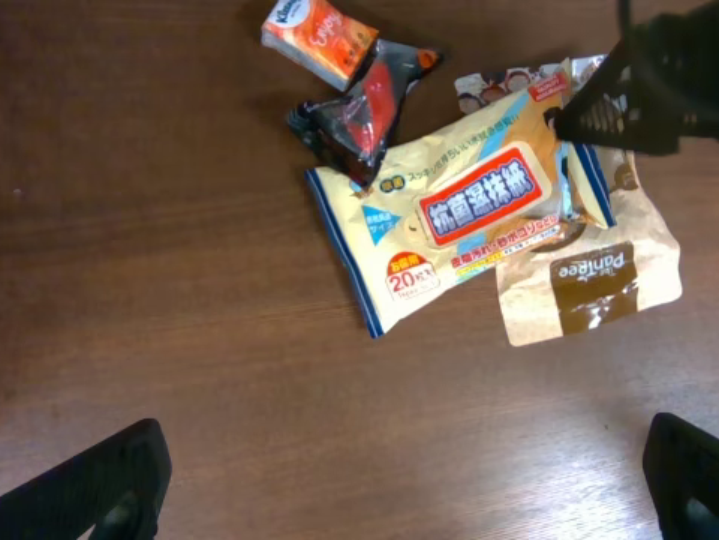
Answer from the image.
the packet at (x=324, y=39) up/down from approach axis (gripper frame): Up 6.8 centimetres.
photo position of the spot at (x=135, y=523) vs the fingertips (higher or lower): Lower.
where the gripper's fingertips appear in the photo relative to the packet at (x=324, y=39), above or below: Below.
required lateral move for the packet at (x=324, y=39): Left.
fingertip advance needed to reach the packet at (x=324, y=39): 32.6 centimetres.
